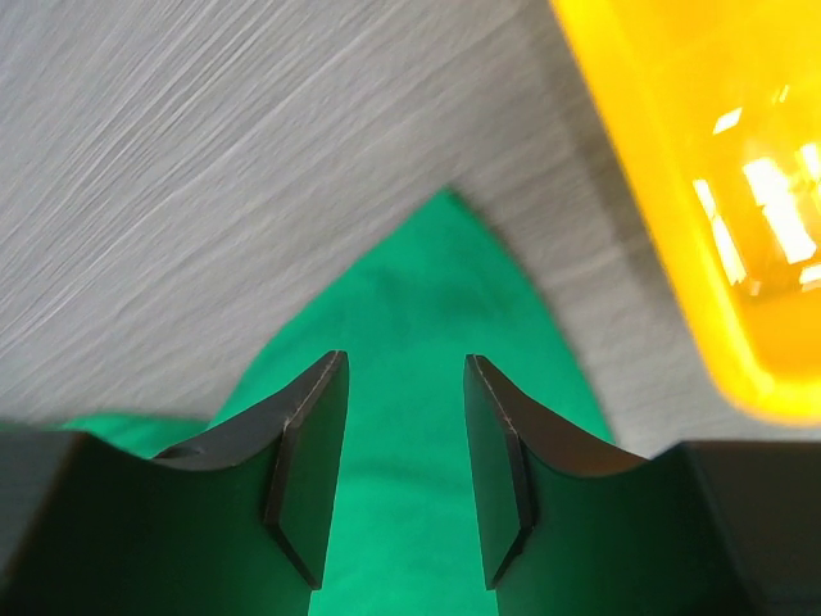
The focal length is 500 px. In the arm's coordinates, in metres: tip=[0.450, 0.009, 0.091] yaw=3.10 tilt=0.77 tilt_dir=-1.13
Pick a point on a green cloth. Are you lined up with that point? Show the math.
Green cloth: pixel (438, 295)
Where the gripper would land if lowered straight down: (477, 316)
Error right in the image ≈ -0.018 m
Error up in the image ≈ 0.007 m
Image right, in the arm's axes = (cos(yaw), sin(yaw)) = (cos(3.10), sin(3.10)) = (-0.999, 0.042)
Image up, in the arm's axes = (-sin(yaw), cos(yaw)) = (-0.042, -0.999)
Move = error right × image right + error up × image up = -0.018 × (-0.999, 0.042) + 0.007 × (-0.042, -0.999) = (0.018, -0.008) m
Target = tip + move = (0.450, 0.009) + (0.018, -0.008) = (0.468, 0.001) m
Length of the move = √(0.018² + (-0.008)²) = 0.01970 m
Lined up (within 0.02 m)? 0.01970 < 0.02, so yes
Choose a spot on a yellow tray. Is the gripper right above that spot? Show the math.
Yellow tray: pixel (706, 86)
Where the gripper would land if lowered straight down: (477, 316)
Error right in the image ≈ 0.076 m
Error up in the image ≈ 0.087 m
Image right, in the arm's axes = (cos(yaw), sin(yaw)) = (cos(3.10), sin(3.10)) = (-0.999, 0.042)
Image up, in the arm's axes = (-sin(yaw), cos(yaw)) = (-0.042, -0.999)
Move = error right × image right + error up × image up = 0.076 × (-0.999, 0.042) + 0.087 × (-0.042, -0.999) = (-0.080, -0.084) m
Target = tip + move = (0.450, 0.009) + (-0.080, -0.084) = (0.370, -0.075) m
Length of the move = √((-0.080)² + (-0.084)²) = 0.116 m
Lined up (within 0.02 m)? 0.116 ≥ 0.02, so no
